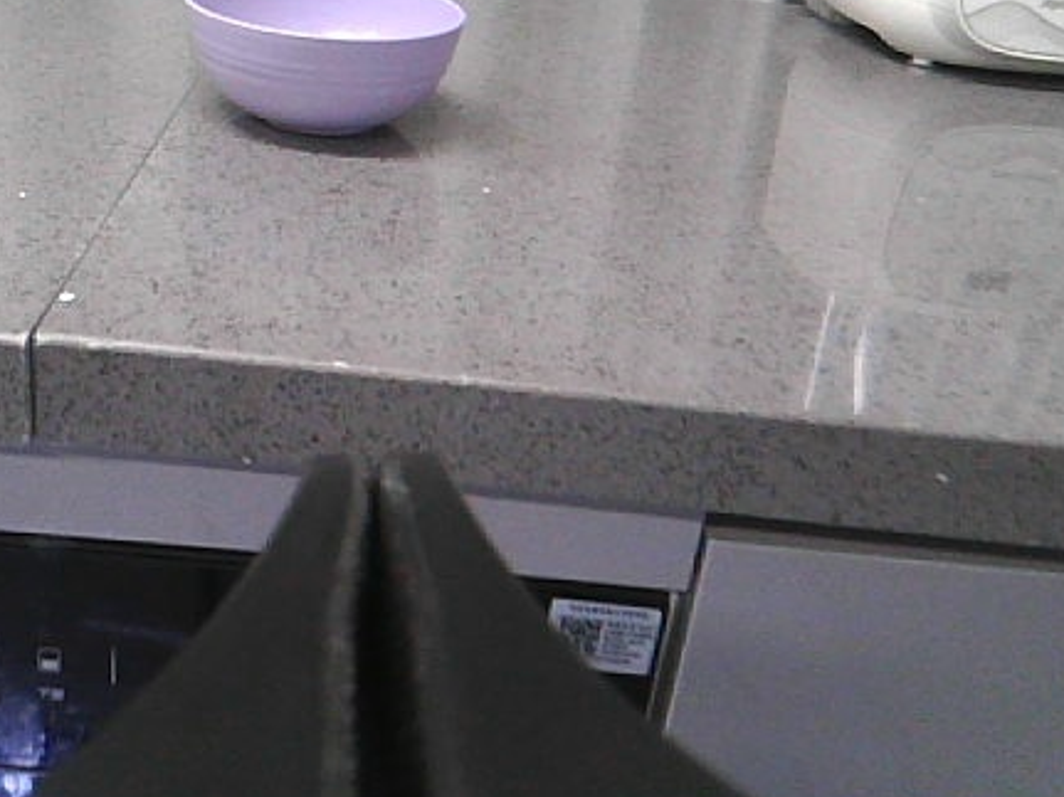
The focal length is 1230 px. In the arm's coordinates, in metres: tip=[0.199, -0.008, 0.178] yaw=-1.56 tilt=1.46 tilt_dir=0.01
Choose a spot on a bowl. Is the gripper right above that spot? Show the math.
Bowl: pixel (317, 53)
Where the gripper would land: below the image
Error right in the image ~ -0.016 m
Error up in the image ~ 0.415 m
Image right, in the arm's axes = (cos(yaw), sin(yaw)) = (cos(-1.56), sin(-1.56)) = (0.011, -1.000)
Image up, in the arm's axes = (-sin(yaw), cos(yaw)) = (1.000, 0.011)
Move = error right * image right + error up * image up = -0.016 * (0.011, -1.000) + 0.415 * (1.000, 0.011) = (0.415, 0.021) m
New position = tip + move = (0.199, -0.008) + (0.415, 0.021) = (0.614, 0.013) m
Distance to move = sqrt(0.415**2 + 0.021**2) = 0.416 m
Lined up (within 0.02 m)? 0.416 >= 0.02, so no
